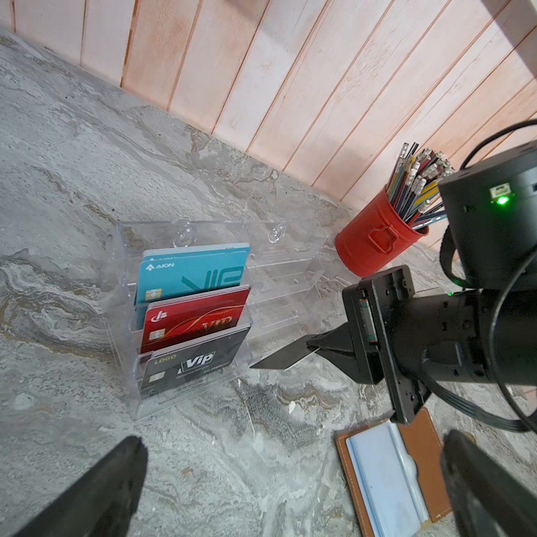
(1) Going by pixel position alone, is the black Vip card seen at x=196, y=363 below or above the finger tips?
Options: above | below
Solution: above
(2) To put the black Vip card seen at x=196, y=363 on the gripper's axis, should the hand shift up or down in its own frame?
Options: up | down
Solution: down
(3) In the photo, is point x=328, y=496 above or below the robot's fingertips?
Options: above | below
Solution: below
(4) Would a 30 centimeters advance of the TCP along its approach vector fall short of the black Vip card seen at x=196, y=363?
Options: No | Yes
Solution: No
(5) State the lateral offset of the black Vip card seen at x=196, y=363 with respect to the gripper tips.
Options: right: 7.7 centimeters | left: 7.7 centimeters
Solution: left: 7.7 centimeters
